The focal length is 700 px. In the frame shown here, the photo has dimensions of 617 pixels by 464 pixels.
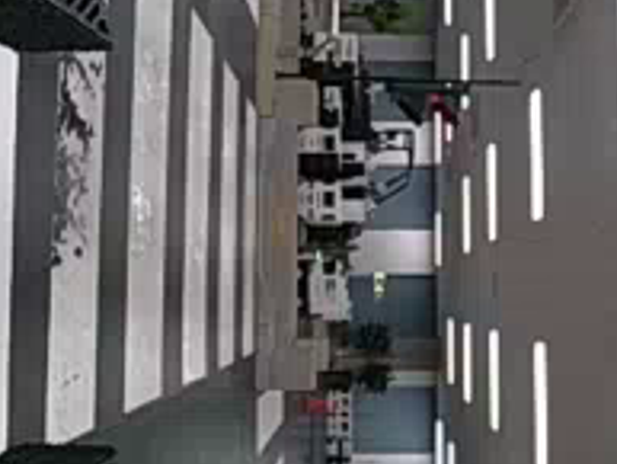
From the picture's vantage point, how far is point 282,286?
737.5 centimetres

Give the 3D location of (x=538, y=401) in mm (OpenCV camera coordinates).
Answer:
(2143, 1578, 6255)

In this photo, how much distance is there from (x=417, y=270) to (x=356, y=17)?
17.323ft

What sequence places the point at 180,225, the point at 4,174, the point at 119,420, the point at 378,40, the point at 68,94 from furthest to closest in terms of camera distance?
the point at 378,40 > the point at 180,225 > the point at 119,420 > the point at 68,94 > the point at 4,174

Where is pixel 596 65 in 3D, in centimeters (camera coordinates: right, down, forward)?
(208.8, -120.7, 487.2)

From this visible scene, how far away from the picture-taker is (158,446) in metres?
3.634

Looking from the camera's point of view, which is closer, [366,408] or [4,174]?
[4,174]

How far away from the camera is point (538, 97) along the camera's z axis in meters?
6.453

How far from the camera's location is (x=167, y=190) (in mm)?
3804

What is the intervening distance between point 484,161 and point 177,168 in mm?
6201

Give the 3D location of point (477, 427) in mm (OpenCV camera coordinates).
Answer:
(2401, 2758, 9578)

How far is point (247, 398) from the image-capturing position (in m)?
6.160

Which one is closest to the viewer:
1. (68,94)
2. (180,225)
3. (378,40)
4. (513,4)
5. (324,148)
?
(68,94)

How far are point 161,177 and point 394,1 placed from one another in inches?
443.07

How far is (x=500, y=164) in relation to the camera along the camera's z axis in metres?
8.243

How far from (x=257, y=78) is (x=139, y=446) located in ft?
13.519

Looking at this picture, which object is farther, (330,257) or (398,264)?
(398,264)

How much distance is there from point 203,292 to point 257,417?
2.548 m

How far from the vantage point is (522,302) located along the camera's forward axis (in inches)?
279.45

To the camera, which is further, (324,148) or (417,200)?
(417,200)

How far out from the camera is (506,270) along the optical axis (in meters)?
7.869

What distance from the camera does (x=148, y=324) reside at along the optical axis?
136.69 inches

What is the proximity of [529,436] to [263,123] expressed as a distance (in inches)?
159.34
